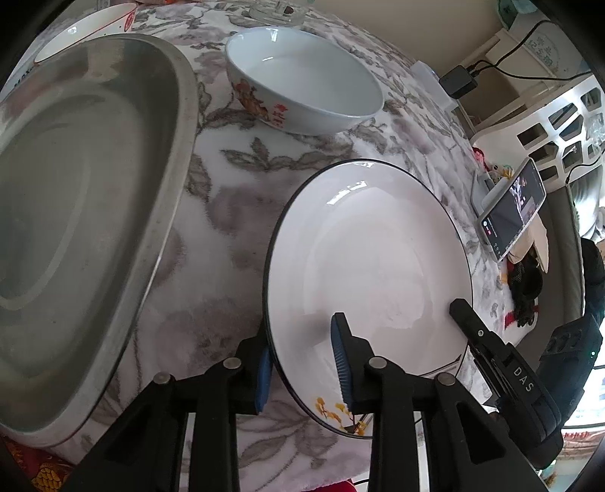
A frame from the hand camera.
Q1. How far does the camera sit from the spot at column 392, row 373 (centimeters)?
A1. about 7 centimeters

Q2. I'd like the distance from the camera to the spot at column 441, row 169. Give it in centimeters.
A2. about 23 centimeters

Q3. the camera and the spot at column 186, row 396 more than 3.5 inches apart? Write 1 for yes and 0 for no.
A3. 0

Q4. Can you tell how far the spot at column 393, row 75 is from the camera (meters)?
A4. about 0.26 meters

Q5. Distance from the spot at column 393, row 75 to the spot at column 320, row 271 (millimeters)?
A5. about 348 millimeters

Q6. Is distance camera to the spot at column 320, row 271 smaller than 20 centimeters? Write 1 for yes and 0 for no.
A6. 1

